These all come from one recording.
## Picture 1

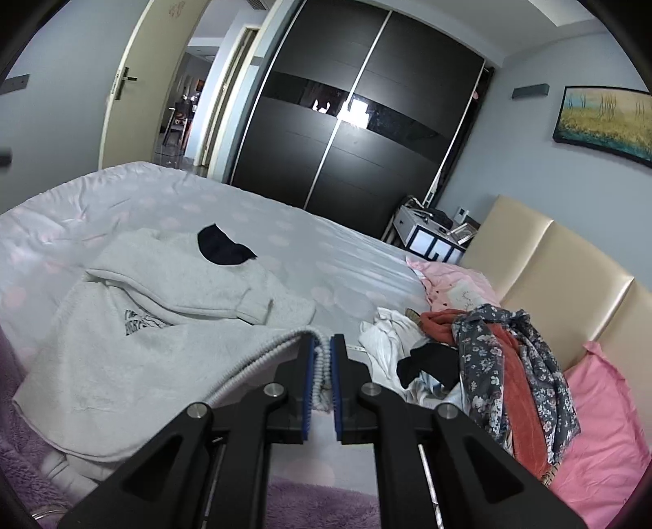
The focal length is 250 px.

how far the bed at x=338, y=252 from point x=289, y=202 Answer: ~52.1 inches
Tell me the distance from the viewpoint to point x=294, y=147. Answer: ~73.0 inches
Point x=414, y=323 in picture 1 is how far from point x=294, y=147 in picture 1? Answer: ~70.1 inches
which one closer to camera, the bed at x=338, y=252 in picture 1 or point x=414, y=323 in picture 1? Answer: point x=414, y=323 in picture 1
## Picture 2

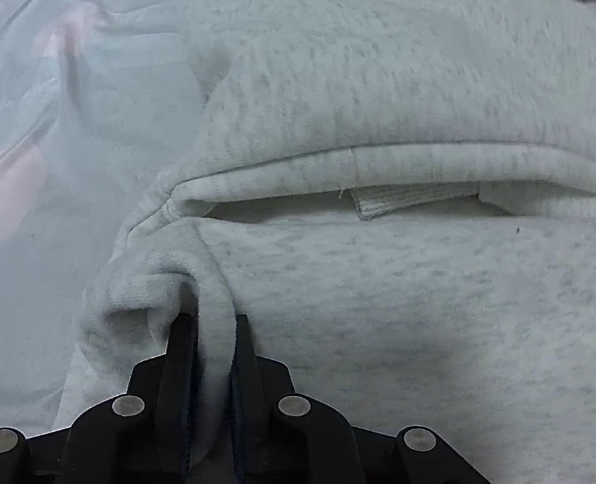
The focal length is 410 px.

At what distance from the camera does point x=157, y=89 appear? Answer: ~7.8 inches
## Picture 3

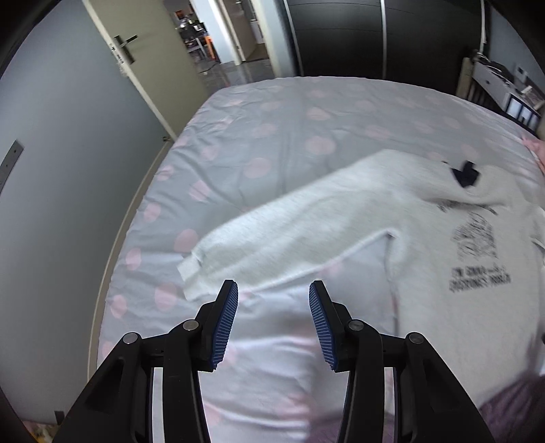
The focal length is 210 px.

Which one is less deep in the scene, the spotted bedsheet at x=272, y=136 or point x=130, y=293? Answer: point x=130, y=293
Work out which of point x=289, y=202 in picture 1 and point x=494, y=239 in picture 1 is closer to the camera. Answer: point x=494, y=239 in picture 1
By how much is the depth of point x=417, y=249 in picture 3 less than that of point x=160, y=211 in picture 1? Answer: 14.1 inches
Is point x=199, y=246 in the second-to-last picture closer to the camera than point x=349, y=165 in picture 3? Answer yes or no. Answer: yes
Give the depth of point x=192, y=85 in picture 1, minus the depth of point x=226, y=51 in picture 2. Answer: 116.1 inches
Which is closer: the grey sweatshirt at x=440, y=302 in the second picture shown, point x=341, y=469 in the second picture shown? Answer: point x=341, y=469 in the second picture shown
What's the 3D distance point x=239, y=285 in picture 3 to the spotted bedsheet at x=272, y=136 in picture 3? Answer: ~16.1 inches
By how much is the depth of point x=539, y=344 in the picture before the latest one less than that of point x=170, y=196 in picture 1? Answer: 27.2 inches
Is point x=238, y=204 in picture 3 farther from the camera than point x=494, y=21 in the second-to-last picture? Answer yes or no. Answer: yes
